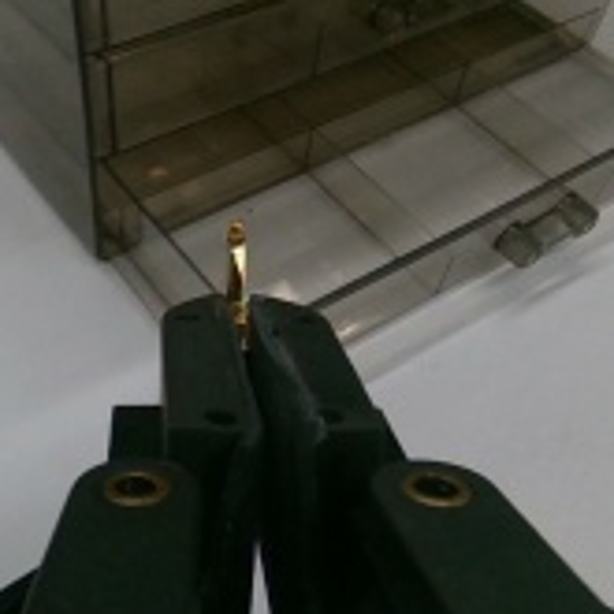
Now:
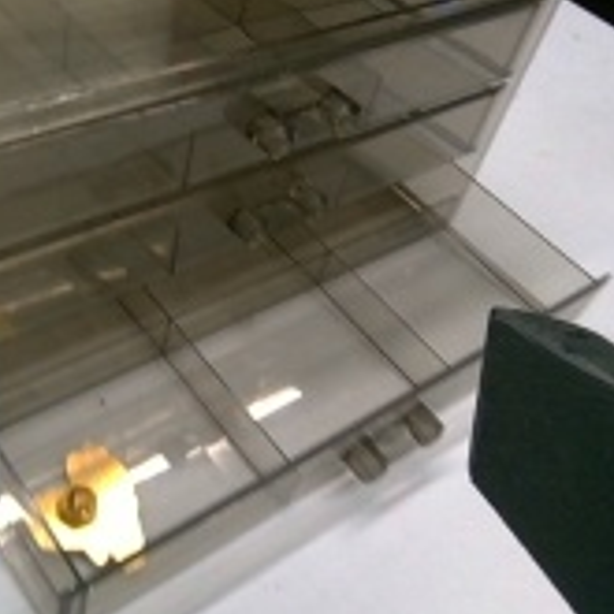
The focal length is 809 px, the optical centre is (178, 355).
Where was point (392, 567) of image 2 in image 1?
[549, 349]
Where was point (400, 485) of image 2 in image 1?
[552, 278]
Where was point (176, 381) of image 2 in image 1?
[321, 194]
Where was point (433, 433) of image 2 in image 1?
[586, 221]
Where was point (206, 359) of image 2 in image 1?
[354, 162]
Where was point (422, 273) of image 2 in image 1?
[562, 91]
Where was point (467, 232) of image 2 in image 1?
[608, 48]
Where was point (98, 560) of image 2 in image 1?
hidden
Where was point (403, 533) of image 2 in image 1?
[559, 320]
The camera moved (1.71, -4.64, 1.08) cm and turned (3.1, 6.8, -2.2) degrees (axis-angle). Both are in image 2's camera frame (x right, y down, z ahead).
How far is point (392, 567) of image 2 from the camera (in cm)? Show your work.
In image 1: (549, 349)
Lens distortion: small
With the camera's turn undone = (549, 349) rotated by (-3.1, -6.8, 2.2) degrees = (438, 404)
Disparity in y = 404 - 567 = -163 px
Pixels from centre = 404 - 355 = 49 px
Depth = (focal length × move down - pixels from centre × move ahead) / disparity = (809 × (-4.64) - 49 × 1.08) / (-163) = (-3753.76 - 52.92) / (-163) = -3806.68 / (-163) = 23.4 cm
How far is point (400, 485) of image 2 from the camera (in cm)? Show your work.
In image 1: (552, 278)
Lens distortion: small
With the camera's turn undone = (552, 278) rotated by (-3.1, -6.8, 2.2) degrees = (442, 336)
Disparity in y = 336 - 485 = -149 px
Pixels from centre = 336 - 355 = -19 px
Depth = (focal length × move down - pixels from centre × move ahead) / disparity = (809 × (-4.64) - (-19) × 1.08) / (-149) = (-3753.76 - (-20.52)) / (-149) = -3733.24 / (-149) = 25.1 cm
